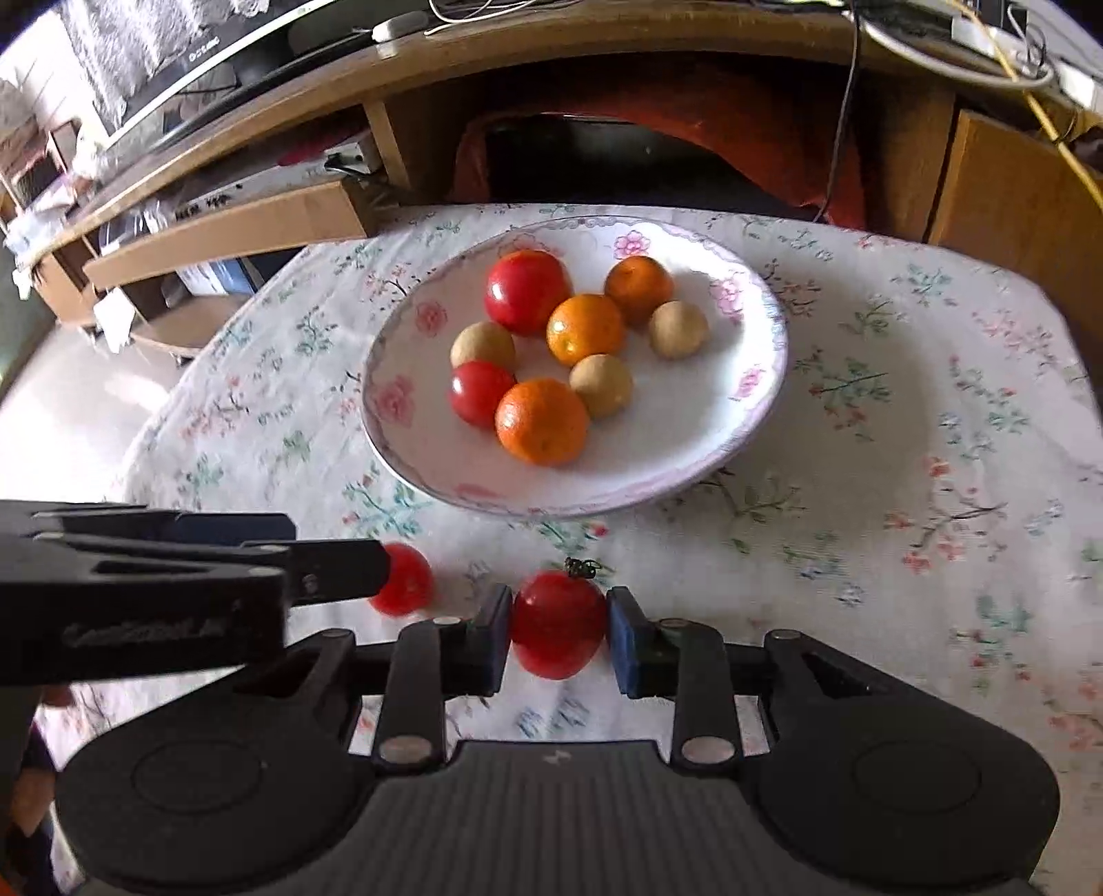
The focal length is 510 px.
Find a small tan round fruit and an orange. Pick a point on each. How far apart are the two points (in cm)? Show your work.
Small tan round fruit: at (599, 378), depth ~ 20.0 cm
Orange: at (542, 421), depth ~ 18.5 cm
Gap in the image plane ~ 2.9 cm
Depth gap = 20.0 - 18.5 = 1.5 cm
Distance = sqrt(gap in the image plane**2 + depth gap**2) = sqrt(2.9**2 + 1.5**2) = 3.3 cm
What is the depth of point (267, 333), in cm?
31.0
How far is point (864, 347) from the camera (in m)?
0.215
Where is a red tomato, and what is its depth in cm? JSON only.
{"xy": [526, 284], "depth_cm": 22.0}
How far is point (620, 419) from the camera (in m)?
0.211
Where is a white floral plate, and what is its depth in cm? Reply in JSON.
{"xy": [691, 412], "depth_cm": 20.4}
